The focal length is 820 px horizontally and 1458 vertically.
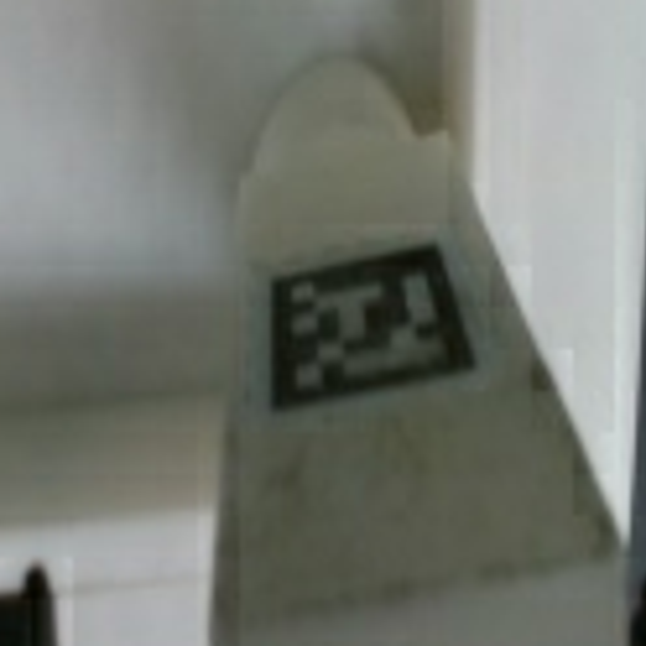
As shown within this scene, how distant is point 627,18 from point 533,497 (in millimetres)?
68

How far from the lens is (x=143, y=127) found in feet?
0.48

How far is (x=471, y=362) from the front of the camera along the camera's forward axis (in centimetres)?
8.5

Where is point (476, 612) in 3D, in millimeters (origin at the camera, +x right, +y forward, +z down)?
(12, 67, 13)

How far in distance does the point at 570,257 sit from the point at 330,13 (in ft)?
0.16

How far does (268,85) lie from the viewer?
147 mm

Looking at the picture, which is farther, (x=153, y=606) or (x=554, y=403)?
(x=153, y=606)

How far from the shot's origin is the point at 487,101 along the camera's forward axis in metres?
0.12

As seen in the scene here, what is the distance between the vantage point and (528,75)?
0.408 ft

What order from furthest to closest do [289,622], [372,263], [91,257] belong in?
[91,257]
[372,263]
[289,622]

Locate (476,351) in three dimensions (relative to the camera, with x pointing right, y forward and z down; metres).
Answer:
(0.016, 0.086, 0.002)

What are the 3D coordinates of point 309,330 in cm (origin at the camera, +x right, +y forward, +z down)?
(-0.1, 9.3, 0.0)

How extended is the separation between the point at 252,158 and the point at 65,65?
3.5 cm

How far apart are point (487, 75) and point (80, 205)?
75 mm

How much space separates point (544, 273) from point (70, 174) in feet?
0.27

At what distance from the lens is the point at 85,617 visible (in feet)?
0.45

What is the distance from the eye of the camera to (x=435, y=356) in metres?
0.09

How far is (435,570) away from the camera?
0.07 m

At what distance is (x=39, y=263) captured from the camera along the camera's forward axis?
151 mm

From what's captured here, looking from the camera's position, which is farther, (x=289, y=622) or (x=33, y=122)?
(x=33, y=122)

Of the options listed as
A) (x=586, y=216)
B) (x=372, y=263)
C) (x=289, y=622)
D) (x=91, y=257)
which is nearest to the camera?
(x=289, y=622)

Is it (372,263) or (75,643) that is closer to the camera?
(372,263)
